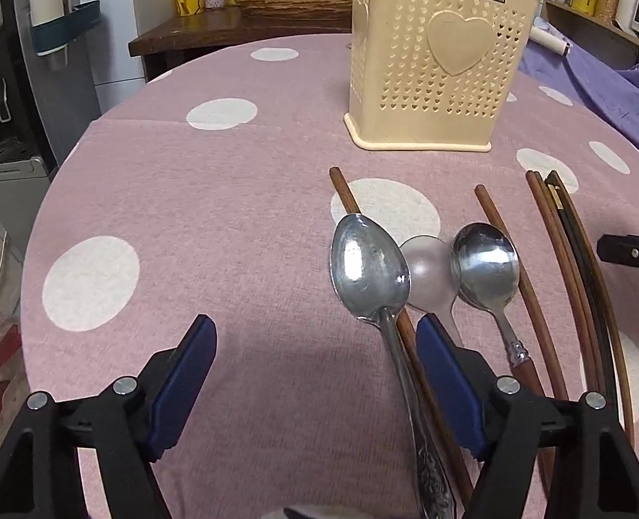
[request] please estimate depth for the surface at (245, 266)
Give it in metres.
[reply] Approximately 0.175 metres.
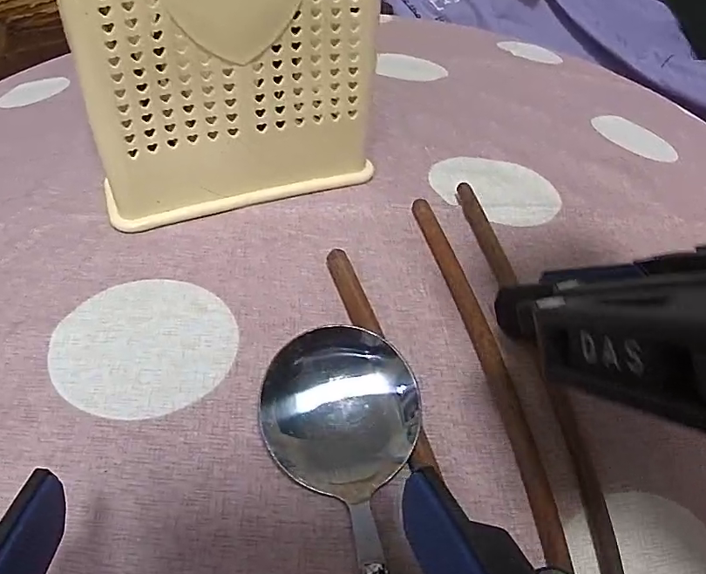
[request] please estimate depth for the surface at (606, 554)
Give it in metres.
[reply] Approximately 0.127 metres.
